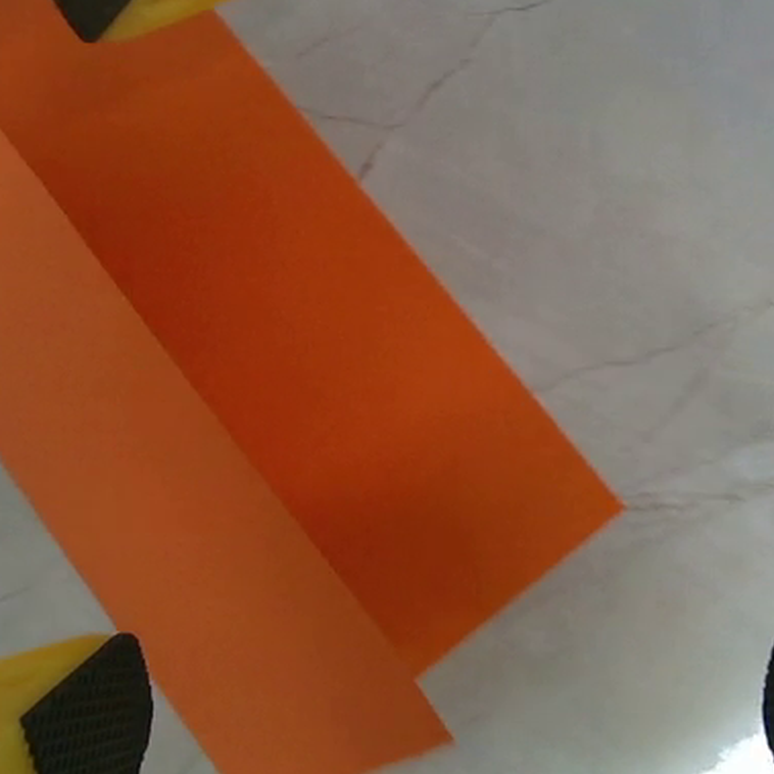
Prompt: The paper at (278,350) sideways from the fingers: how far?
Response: left by 3.6 cm

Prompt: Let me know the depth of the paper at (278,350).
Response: 16.9 cm

